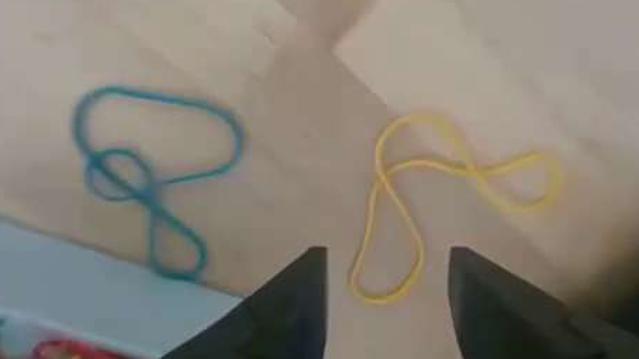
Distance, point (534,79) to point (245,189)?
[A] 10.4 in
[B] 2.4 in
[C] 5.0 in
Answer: [C]
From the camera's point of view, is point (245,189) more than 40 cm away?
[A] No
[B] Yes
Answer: [A]
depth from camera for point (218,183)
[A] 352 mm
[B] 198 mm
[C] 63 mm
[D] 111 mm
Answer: [B]
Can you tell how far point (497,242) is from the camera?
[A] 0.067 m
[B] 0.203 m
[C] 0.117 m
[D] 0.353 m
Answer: [B]
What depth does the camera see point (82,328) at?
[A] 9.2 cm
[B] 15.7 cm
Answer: [B]
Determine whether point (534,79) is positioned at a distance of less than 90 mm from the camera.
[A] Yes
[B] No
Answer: [B]
